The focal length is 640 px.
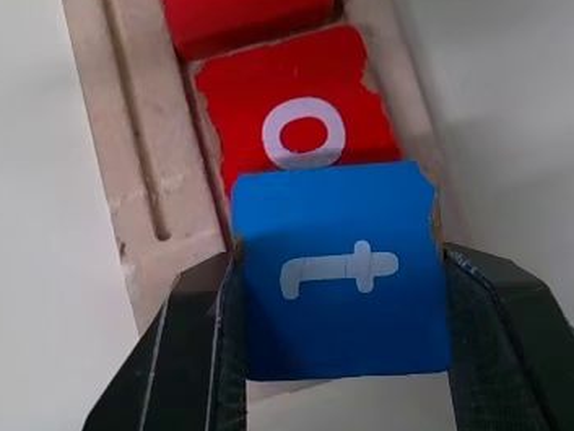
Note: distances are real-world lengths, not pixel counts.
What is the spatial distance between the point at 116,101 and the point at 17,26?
0.031 metres

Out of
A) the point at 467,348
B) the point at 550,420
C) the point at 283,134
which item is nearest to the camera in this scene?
the point at 550,420

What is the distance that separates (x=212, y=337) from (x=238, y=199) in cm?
3.1

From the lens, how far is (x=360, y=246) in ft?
0.303

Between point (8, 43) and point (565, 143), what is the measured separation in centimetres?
12.0

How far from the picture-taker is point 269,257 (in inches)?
3.69

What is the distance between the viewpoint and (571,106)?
13.5 cm

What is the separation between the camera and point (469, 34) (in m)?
0.138

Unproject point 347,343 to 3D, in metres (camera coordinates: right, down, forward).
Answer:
(0.009, 0.018, 0.091)

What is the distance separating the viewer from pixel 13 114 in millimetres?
135

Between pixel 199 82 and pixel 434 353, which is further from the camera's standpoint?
pixel 199 82

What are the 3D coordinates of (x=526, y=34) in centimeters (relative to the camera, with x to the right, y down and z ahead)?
(5.1, -3.9, 13.8)

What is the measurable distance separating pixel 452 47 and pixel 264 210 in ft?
0.217

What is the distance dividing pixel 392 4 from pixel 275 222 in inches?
2.60

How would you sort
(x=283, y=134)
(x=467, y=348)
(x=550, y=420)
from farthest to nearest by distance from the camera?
1. (x=283, y=134)
2. (x=467, y=348)
3. (x=550, y=420)

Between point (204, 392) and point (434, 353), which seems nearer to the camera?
point (204, 392)

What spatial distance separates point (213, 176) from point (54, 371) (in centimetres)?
4.9

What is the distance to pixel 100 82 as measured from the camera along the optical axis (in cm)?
13.3

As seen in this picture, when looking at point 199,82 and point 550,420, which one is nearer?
point 550,420

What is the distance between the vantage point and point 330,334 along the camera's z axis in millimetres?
91

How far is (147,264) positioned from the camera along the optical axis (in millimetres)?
125

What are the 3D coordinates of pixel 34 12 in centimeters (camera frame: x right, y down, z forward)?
(-5.5, -4.4, 13.9)

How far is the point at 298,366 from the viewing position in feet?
0.299
